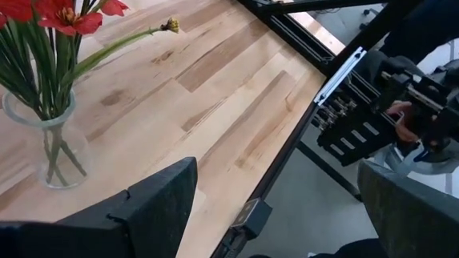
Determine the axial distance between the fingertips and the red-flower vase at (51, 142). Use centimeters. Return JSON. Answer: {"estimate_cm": 12.2}
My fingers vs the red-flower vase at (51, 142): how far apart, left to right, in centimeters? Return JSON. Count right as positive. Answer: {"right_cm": -20.2}
